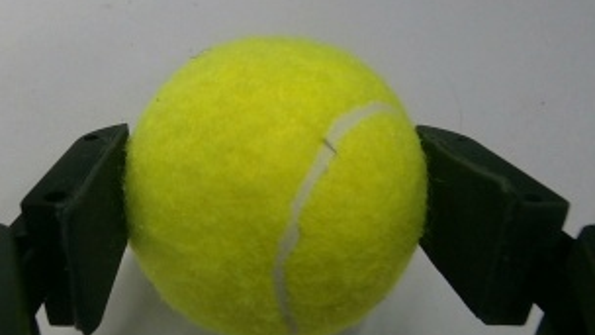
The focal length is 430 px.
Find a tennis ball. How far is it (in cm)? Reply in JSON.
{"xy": [274, 175], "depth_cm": 6.2}
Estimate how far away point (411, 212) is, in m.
0.075
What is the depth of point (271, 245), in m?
0.064
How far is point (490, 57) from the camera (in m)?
0.193
